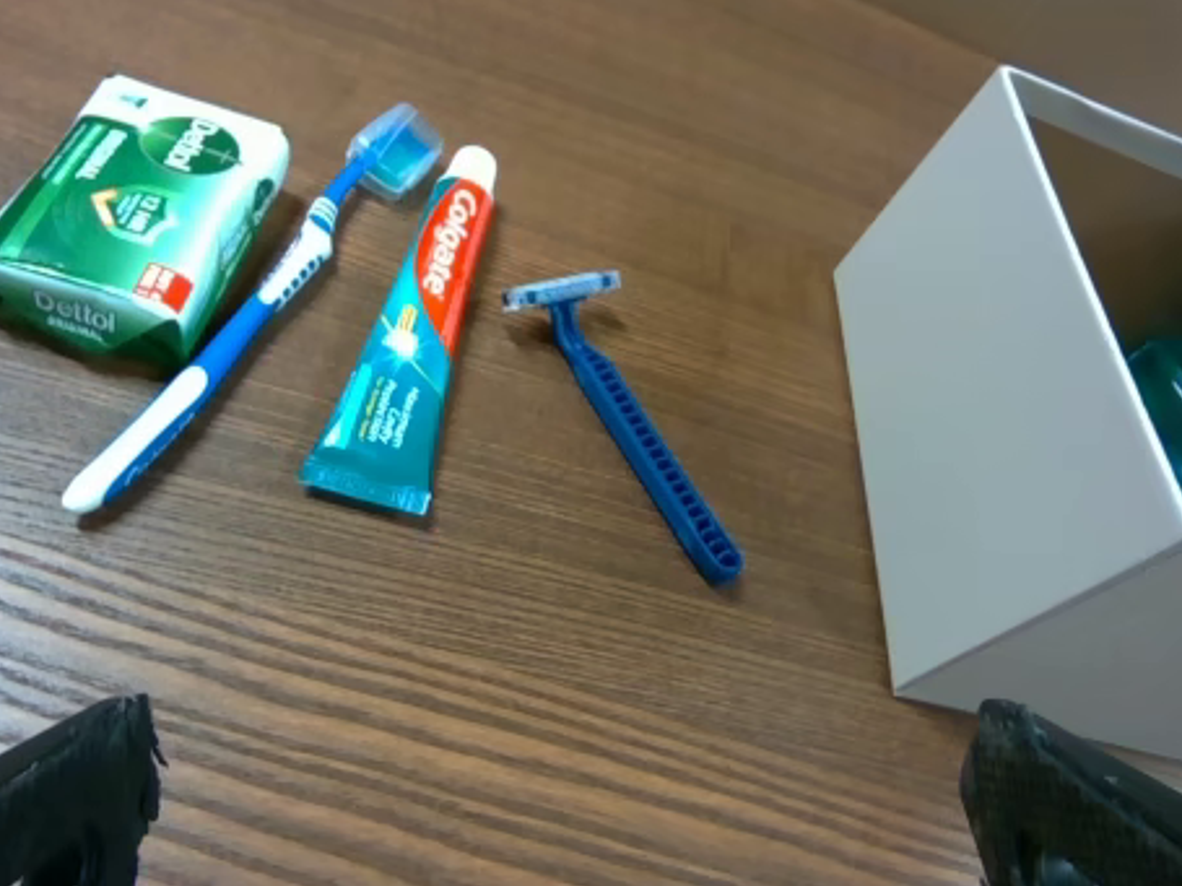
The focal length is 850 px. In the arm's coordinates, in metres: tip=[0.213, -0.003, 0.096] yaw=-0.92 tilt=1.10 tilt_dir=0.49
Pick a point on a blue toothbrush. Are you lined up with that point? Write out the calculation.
Blue toothbrush: pixel (388, 162)
Where the gripper would land if lowered vertically: (400, 881)
Offset right in the image: about -0.034 m
Offset up in the image: about 0.222 m
Image right, in the arm's axes = (cos(yaw), sin(yaw)) = (cos(-0.92), sin(-0.92)) = (0.606, -0.796)
Image up, in the arm's axes = (-sin(yaw), cos(yaw)) = (0.796, 0.606)
Move = offset right * image right + offset up * image up = -0.034 * (0.606, -0.796) + 0.222 * (0.796, 0.606) = (0.156, 0.162) m
Target = tip + move = (0.213, -0.003) + (0.156, 0.162) = (0.369, 0.159) m
Length of the move = sqrt(0.156^2 + 0.162^2) = 0.225 m
Lined up (within 0.02 m)? 0.225 >= 0.02, so no
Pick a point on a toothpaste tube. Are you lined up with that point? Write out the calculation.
Toothpaste tube: pixel (370, 463)
Where the gripper would land if lowered vertically: (400, 881)
Offset right in the image: about -0.023 m
Offset up in the image: about 0.099 m
Image right, in the arm's axes = (cos(yaw), sin(yaw)) = (cos(-0.92), sin(-0.92)) = (0.606, -0.796)
Image up, in the arm's axes = (-sin(yaw), cos(yaw)) = (0.796, 0.606)
Move = offset right * image right + offset up * image up = -0.023 * (0.606, -0.796) + 0.099 * (0.796, 0.606) = (0.065, 0.078) m
Target = tip + move = (0.213, -0.003) + (0.065, 0.078) = (0.278, 0.075) m
Length of the move = sqrt(0.065^2 + 0.078^2) = 0.102 m
Lined up (within 0.02 m)? 0.102 >= 0.02, so no
